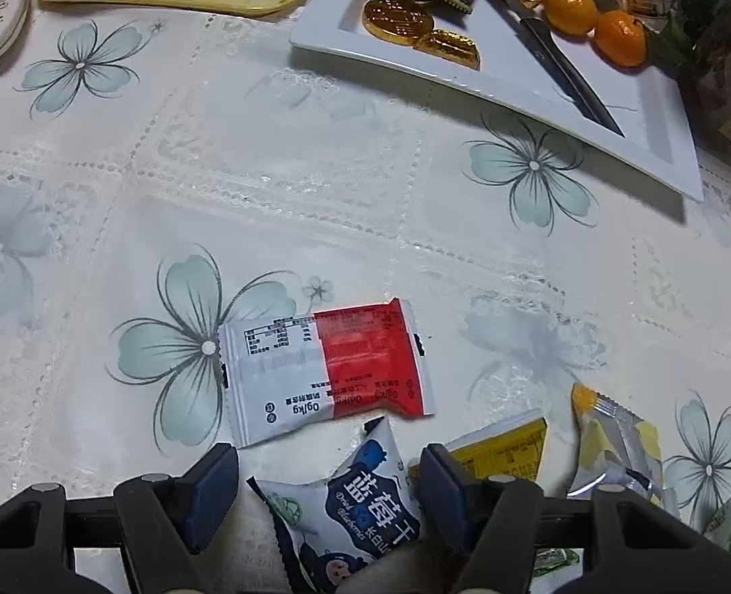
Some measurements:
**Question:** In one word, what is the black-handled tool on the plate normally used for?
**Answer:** Cutting

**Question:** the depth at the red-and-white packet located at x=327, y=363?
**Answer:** roughly 7.2 in

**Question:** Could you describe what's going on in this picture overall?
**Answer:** A black two-fingered gripper is reaching over a table covered with a pale cloth printed with blue-green flowers. Several small snack-style packets lie near the gripper. At the top right, a white plate holds a knife, gold-wrapped pieces and small orange fruits.

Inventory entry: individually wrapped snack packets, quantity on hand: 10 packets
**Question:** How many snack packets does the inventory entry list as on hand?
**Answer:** The inventory entry lists 10 packets on hand.

